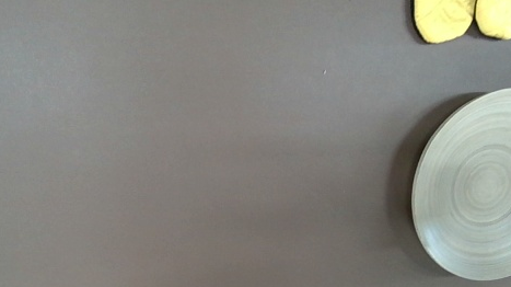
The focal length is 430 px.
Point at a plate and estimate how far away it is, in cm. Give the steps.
Pixel: (489, 185)
Edge pixels: (484, 94), (484, 279)
Span in pixels = 279 - 94 = 185 px
Physical span ≈ 29.1 cm
Distance from the camera = focal length * physical span / span in pixels = 430 * 29.1 / 185 = 67.6 cm
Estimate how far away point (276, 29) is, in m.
0.59
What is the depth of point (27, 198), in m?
0.59
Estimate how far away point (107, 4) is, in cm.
55.1
